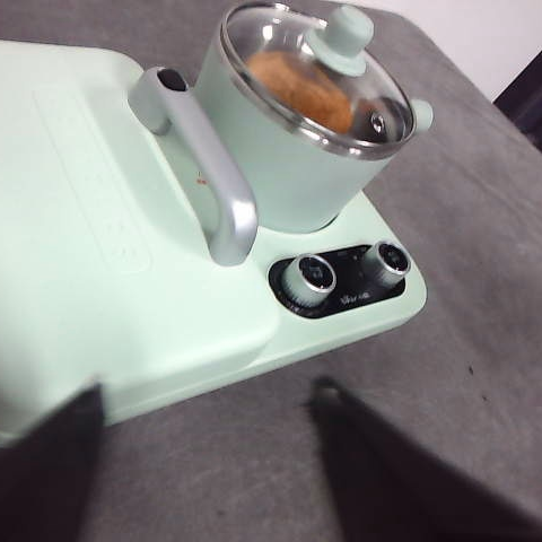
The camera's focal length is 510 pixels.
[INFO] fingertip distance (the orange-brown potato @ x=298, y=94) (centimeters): 30.1
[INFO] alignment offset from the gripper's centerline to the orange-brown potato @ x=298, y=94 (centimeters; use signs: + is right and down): (6.2, -6.1)
